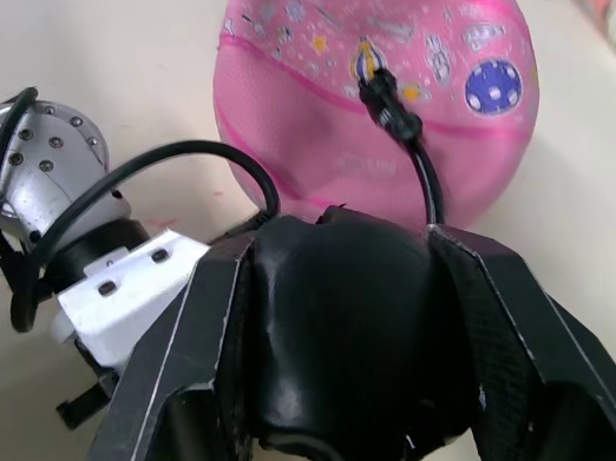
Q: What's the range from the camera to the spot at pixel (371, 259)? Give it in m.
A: 0.082 metres
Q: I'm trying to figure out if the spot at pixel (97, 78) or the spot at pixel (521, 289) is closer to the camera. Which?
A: The spot at pixel (521, 289)
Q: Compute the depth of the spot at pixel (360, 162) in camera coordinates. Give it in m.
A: 0.247 metres
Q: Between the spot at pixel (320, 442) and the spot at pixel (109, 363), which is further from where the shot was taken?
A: The spot at pixel (109, 363)
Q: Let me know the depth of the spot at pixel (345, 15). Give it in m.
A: 0.241 metres
